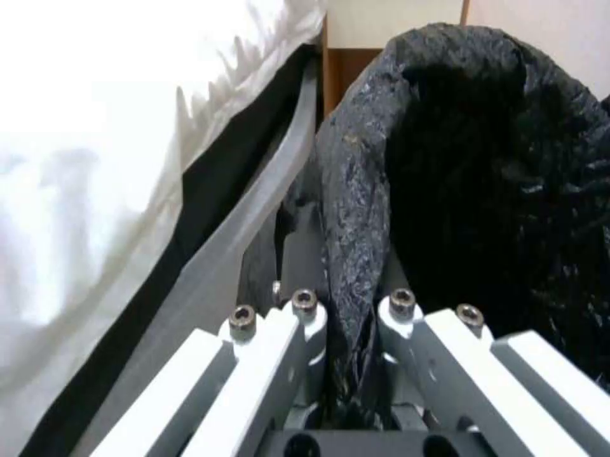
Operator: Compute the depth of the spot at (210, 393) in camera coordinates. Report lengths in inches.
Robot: Approximately 3.0 in.
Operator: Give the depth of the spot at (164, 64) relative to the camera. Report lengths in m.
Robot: That's 0.302 m.
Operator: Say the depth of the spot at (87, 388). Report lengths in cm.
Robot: It's 33.7 cm away.
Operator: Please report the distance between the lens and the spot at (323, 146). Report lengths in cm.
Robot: Maybe 12.9 cm.
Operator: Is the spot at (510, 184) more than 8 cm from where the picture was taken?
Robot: yes
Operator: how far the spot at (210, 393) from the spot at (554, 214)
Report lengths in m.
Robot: I get 0.195 m.
